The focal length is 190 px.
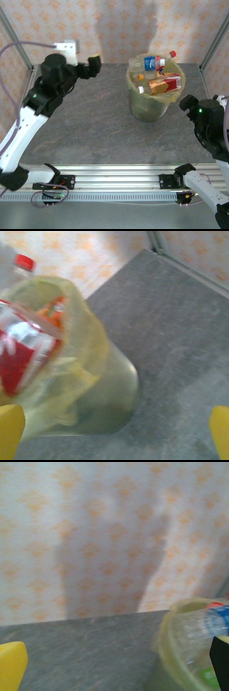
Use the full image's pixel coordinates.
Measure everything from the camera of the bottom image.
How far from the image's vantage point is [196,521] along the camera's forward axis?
23.41 inches

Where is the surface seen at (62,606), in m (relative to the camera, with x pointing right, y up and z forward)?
(-0.177, -0.103, 0.641)

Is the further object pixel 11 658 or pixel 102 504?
pixel 102 504

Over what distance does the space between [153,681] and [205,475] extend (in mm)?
559

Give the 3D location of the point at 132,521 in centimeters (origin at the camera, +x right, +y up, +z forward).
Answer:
(5.2, 15.6, 53.0)

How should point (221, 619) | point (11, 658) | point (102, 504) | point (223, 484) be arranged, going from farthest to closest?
1. point (223, 484)
2. point (102, 504)
3. point (221, 619)
4. point (11, 658)

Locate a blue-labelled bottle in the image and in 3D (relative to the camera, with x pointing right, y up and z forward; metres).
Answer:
[220, 623], at (0.174, -0.078, 0.304)

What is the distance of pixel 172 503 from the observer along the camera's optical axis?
1.747 ft

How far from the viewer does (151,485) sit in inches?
19.05

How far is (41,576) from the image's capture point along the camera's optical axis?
0.547m

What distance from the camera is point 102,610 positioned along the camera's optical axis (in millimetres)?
709

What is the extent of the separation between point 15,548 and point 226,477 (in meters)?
0.613

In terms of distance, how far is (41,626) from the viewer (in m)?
0.637

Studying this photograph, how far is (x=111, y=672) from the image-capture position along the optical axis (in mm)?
551

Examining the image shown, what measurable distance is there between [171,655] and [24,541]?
42.6 centimetres

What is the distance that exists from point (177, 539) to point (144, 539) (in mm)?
120

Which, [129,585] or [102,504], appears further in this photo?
[129,585]

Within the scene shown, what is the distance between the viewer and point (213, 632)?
0.304m
